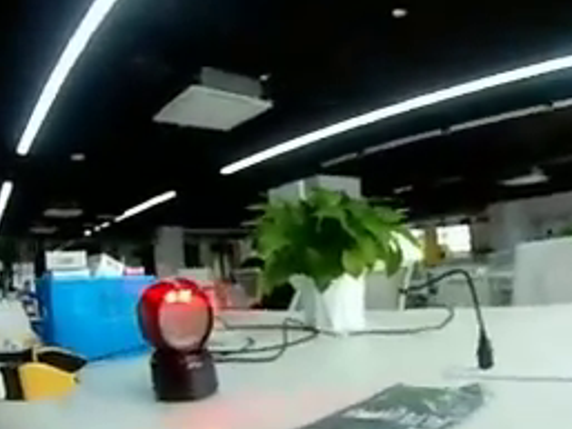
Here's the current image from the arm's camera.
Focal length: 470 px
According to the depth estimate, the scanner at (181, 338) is 0.52 m from the camera.
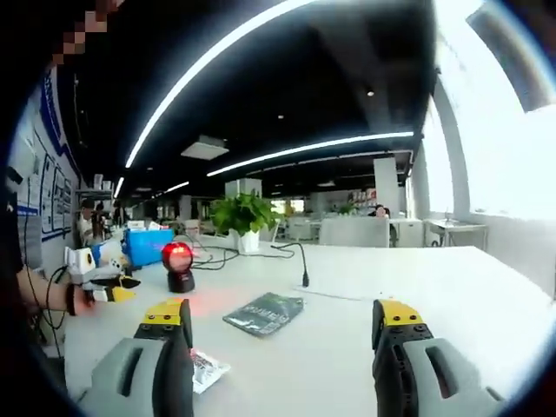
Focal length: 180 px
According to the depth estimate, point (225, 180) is 5.23 m from the camera.
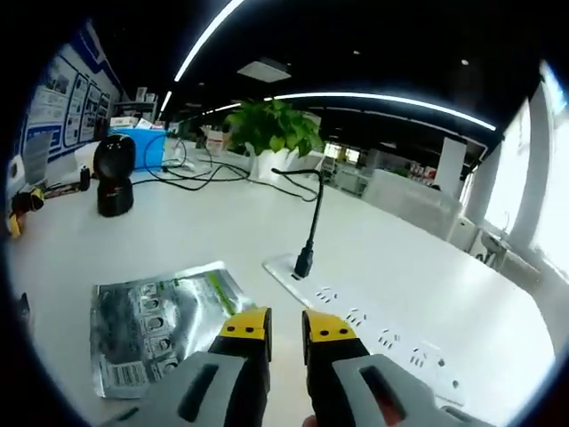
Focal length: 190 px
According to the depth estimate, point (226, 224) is 0.30 m from the camera.
